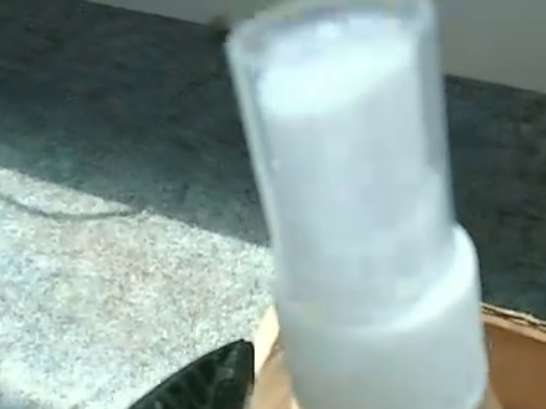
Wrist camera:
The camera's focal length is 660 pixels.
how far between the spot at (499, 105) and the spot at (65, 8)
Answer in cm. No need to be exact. ~21 cm.
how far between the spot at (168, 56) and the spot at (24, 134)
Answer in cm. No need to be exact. ~7 cm.
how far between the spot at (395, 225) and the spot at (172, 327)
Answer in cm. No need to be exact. ~16 cm.
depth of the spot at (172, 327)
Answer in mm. ~210 mm.
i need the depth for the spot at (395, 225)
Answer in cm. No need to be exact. ~6 cm.
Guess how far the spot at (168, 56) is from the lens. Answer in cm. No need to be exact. ~30 cm.
